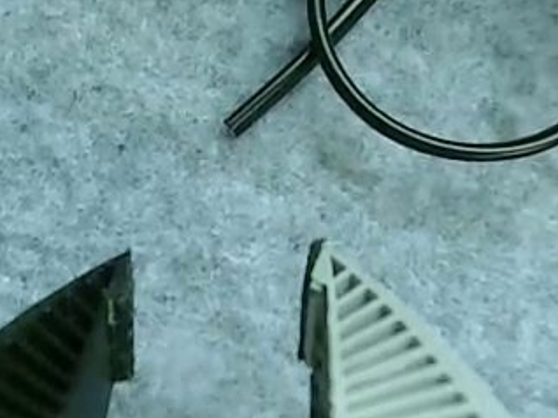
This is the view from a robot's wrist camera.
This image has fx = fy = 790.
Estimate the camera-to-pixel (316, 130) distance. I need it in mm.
About 156 mm.

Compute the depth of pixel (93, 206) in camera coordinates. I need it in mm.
I'd say 145 mm.

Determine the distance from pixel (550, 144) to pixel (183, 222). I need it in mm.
Just about 66 mm.

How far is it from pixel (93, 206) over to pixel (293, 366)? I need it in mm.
approx 48 mm

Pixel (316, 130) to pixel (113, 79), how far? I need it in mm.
Around 41 mm, point to point.

